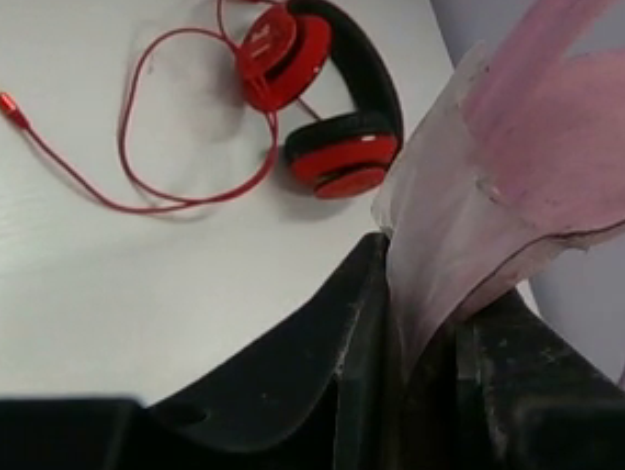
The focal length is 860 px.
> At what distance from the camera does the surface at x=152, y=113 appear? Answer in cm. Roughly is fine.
approx. 61 centimeters
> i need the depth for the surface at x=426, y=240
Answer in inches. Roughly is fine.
approx. 5 inches
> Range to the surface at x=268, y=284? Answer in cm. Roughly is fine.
approx. 65 centimeters
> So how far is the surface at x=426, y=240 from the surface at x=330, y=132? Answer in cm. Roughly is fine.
approx. 54 centimeters
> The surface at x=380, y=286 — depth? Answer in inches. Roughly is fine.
approx. 5 inches
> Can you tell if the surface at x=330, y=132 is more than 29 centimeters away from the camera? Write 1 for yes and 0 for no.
1
